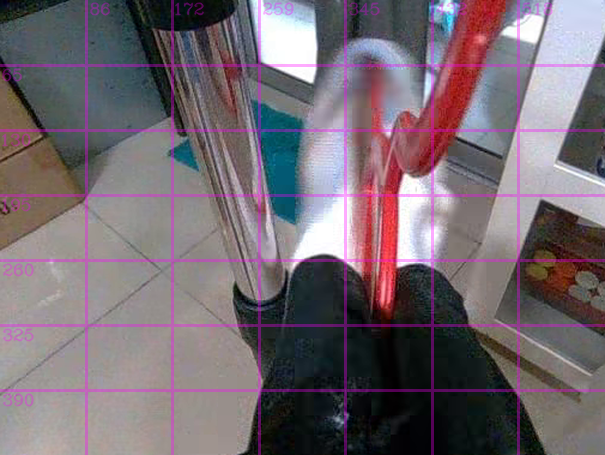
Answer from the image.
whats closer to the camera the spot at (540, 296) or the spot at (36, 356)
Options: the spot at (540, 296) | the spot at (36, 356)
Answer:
the spot at (540, 296)
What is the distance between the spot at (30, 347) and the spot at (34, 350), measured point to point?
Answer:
0.015 metres
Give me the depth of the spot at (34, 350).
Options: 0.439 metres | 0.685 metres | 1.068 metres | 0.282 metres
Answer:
1.068 metres
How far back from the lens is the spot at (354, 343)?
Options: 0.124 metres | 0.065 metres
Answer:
0.065 metres
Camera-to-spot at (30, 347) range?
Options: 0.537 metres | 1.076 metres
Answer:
1.076 metres
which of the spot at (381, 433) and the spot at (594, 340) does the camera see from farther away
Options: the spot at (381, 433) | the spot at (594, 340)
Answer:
the spot at (594, 340)
